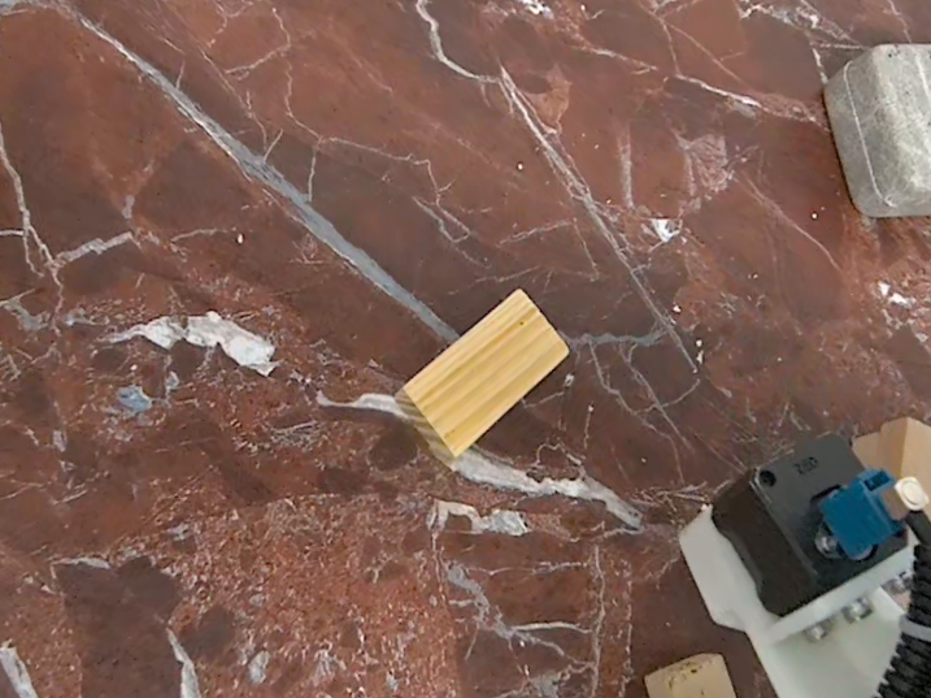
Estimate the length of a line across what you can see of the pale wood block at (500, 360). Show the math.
True size ≈ 6.2 cm
Edges: (419, 431), (546, 321)
Apparent size = sqrt((546 - 419)^2 + (431 - 321)^2) = 168 px
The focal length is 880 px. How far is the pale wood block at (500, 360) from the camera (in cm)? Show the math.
Distance = focal length * true size / apparent size = 880 * 6.2 / 168 = 32.5 cm
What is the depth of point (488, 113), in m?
0.36
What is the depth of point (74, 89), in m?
0.32
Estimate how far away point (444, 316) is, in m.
0.33
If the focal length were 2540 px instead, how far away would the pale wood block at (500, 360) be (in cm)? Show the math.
Distance = focal length * true size / apparent size = 2540 * 6.2 / 168 = 93.7 cm
